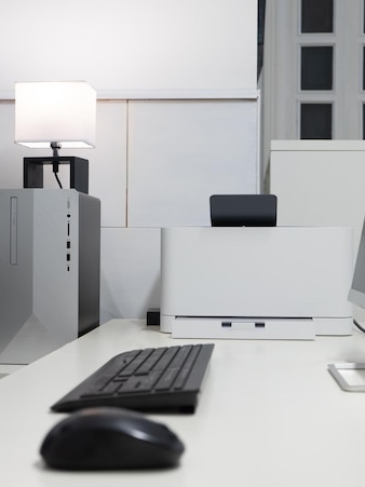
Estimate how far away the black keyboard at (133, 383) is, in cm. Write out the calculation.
Edge pixels: (53, 404), (197, 404)
Real span ≈ 17.4 cm
Span in pixels = 197 − 53 = 144 px
Focal length ≈ 600 px
Distance from the camera = focal length × real span / span in pixels = 600 × 17.4 / 144 = 72.5 cm
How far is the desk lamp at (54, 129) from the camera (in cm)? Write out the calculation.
Edge pixels: (60, 81), (60, 188)
Real span ≈ 26.3 cm
Span in pixels = 188 − 81 = 107 px
Distance from the camera = focal length × real span / span in pixels = 600 × 26.3 / 107 = 147.5 cm
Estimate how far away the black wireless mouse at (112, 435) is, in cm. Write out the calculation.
Edge pixels: (40, 445), (184, 445)
Real span ≈ 12.0 cm
Span in pixels = 184 − 40 = 144 px
Distance from the camera = focal length × real span / span in pixels = 600 × 12.0 / 144 = 50.0 cm
